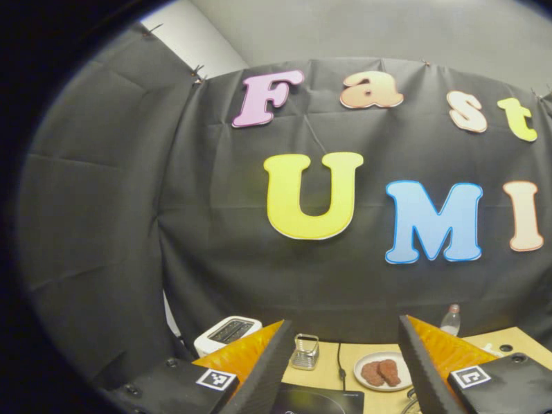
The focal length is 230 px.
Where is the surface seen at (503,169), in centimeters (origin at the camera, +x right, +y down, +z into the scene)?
(79.6, -18.7, 47.1)

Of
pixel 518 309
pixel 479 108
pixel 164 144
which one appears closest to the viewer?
pixel 518 309

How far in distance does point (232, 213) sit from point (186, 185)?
0.278m

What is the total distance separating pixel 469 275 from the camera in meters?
0.495

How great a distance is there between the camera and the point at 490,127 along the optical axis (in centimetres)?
50.5

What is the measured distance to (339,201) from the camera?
27.35 inches

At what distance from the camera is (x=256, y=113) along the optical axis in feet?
2.862

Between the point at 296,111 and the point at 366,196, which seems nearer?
the point at 366,196

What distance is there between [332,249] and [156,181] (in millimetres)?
827

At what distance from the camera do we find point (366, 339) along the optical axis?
635 mm

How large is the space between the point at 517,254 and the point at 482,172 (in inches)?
14.99

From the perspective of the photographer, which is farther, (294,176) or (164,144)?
(164,144)

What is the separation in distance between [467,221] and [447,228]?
7.8cm

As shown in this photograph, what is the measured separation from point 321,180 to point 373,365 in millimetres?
712

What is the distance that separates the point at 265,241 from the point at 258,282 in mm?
181

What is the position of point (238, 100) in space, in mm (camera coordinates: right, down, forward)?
(-207, -551, 913)

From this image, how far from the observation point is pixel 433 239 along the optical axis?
0.566 m

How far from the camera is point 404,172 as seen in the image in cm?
63.5

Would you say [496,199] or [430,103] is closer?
[496,199]

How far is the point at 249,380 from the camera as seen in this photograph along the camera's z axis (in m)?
0.068

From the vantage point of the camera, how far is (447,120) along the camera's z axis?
0.580 m

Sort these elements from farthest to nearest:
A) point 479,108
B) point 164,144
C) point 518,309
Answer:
point 164,144, point 479,108, point 518,309

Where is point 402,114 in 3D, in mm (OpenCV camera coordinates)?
(432, -402, 652)
